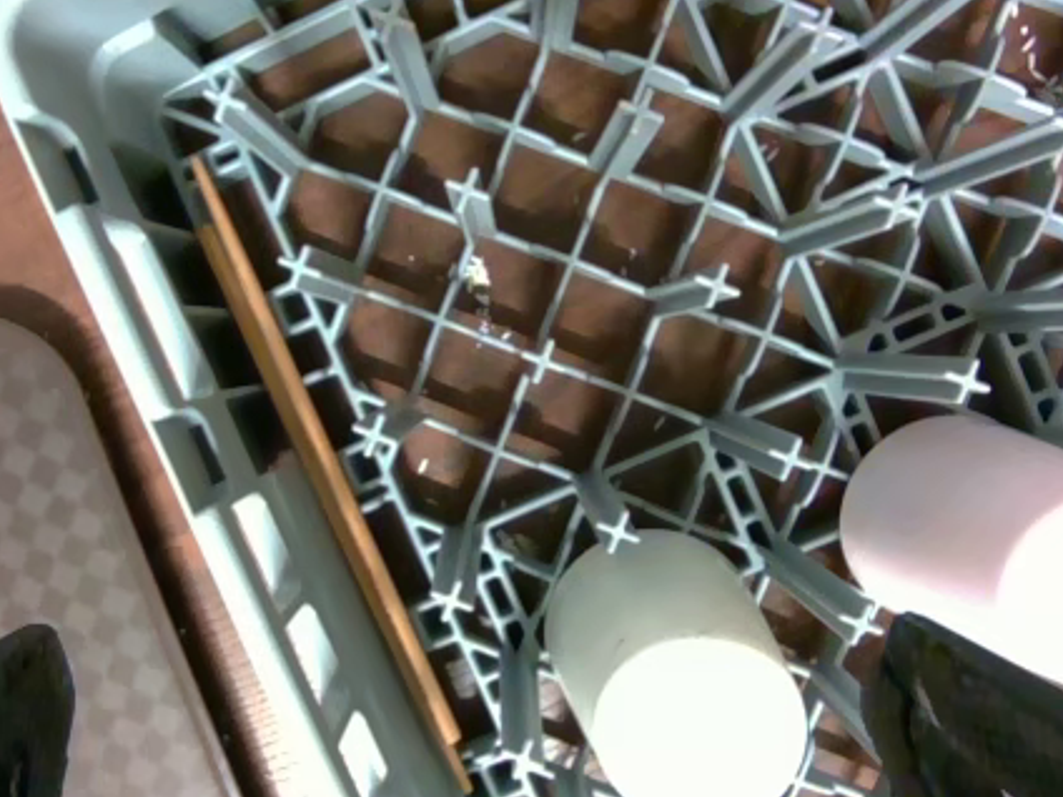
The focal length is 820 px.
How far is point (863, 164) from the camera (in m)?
0.297
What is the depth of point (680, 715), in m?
0.220
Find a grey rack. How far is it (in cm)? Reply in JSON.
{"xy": [1034, 314], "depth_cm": 27.4}
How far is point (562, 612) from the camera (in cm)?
28.4
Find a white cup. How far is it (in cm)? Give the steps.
Position in the image: (660, 645)
Opposite edges: (582, 729), (770, 634)
Size in pixels = sqrt((770 - 582)^2 + (729 - 634)^2) = 211 px
Real size: about 6.0 cm
Depth = focal length * real size / size in pixels = 820 * 6.0 / 211 = 23.3 cm
